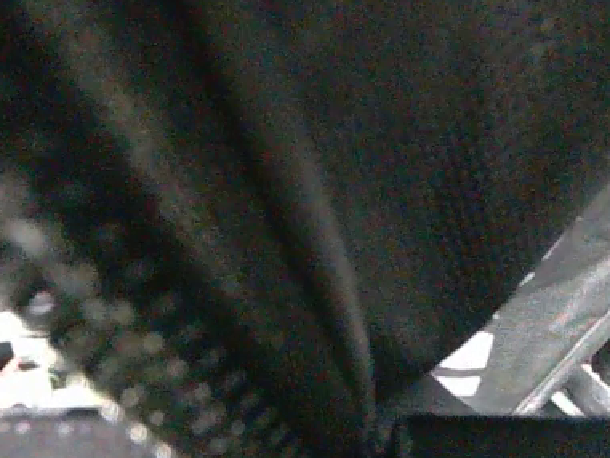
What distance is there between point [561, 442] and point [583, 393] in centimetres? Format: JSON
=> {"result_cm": 29.2}
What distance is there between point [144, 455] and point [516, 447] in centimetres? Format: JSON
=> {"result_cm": 2.0}
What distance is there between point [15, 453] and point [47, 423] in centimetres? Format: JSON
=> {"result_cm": 0.2}
